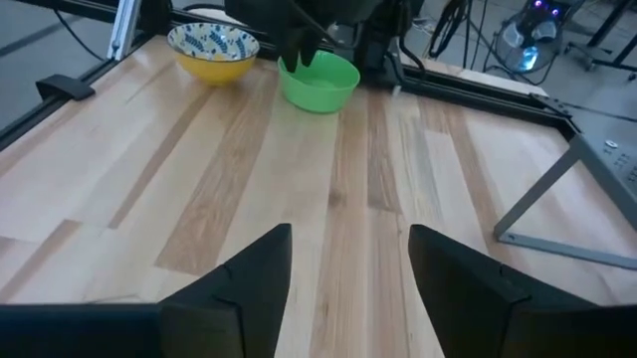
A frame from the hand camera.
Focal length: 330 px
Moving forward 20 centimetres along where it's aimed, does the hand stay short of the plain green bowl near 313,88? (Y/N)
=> Y
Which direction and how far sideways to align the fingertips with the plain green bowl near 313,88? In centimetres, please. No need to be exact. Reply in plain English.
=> The lateral offset of the plain green bowl near 313,88 from the gripper fingertips is 2 centimetres left.
